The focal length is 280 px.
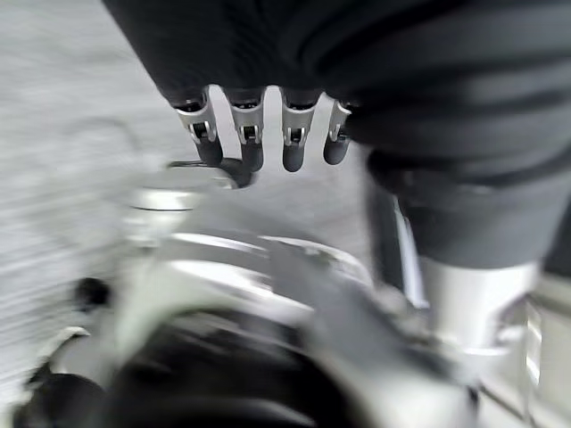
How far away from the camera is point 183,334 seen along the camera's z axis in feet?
0.387

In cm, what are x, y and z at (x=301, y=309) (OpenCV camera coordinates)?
(0.4, 3.4, 11.9)

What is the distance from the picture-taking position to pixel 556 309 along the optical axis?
70.5 centimetres

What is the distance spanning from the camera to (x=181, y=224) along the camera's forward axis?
0.169 metres

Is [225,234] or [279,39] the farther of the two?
[225,234]

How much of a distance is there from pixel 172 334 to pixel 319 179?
0.615 m

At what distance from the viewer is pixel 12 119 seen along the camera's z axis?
1.481 feet

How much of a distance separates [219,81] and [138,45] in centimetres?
2.3

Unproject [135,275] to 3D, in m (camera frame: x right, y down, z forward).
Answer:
(-0.083, 0.024, 0.150)

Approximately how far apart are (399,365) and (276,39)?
0.353ft

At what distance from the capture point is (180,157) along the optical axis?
55.8cm

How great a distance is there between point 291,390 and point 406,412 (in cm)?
4.0

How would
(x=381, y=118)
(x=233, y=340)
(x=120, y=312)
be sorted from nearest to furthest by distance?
1. (x=381, y=118)
2. (x=233, y=340)
3. (x=120, y=312)

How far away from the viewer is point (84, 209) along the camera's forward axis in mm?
510

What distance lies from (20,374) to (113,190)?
380 mm

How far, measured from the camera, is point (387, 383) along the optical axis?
98mm

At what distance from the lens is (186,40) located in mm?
70

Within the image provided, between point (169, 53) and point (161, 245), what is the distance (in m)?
0.104

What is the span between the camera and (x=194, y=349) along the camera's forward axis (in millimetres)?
113

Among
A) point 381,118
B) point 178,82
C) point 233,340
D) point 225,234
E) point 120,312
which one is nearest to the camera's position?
point 381,118

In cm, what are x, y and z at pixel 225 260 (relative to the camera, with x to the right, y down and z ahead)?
(-3.3, 1.5, 14.1)

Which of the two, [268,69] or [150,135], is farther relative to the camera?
[150,135]

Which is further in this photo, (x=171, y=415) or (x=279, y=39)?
(x=171, y=415)
